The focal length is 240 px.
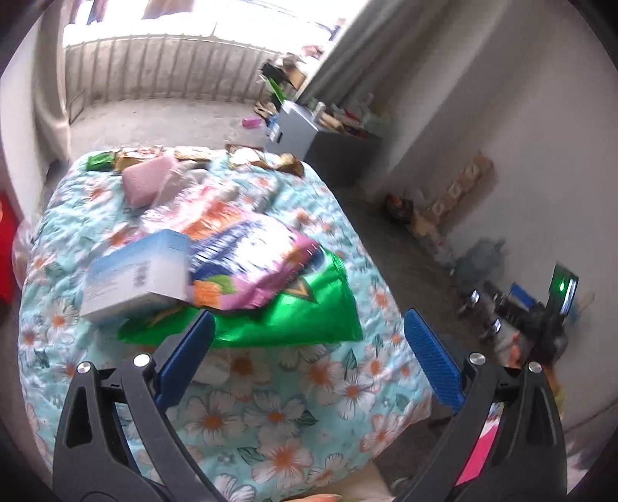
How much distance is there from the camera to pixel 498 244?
1341mm

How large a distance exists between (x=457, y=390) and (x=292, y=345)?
0.464ft

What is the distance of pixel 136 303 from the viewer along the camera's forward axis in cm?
15.4

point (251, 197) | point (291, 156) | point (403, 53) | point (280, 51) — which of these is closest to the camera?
point (251, 197)

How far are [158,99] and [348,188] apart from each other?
1817 mm

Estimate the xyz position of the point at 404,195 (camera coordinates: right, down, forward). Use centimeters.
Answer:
(76.0, -41.3, 180.3)

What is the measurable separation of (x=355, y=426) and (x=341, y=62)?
1.48 meters

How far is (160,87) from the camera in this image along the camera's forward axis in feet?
4.62

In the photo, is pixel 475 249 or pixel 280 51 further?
pixel 280 51

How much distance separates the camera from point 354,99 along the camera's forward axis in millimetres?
1298

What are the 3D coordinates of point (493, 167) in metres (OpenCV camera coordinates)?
(1.424, -0.617, 1.376)

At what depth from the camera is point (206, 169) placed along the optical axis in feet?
1.36

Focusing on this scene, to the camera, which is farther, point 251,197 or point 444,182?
point 444,182

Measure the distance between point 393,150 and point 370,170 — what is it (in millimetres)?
244

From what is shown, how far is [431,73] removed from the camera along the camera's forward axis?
3.539ft

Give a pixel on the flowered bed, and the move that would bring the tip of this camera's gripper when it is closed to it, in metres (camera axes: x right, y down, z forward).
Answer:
[278, 417], offset (-0.036, 0.152, 0.077)

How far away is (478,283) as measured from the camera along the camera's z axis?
145.4 centimetres

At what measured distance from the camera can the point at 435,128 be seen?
4.248ft
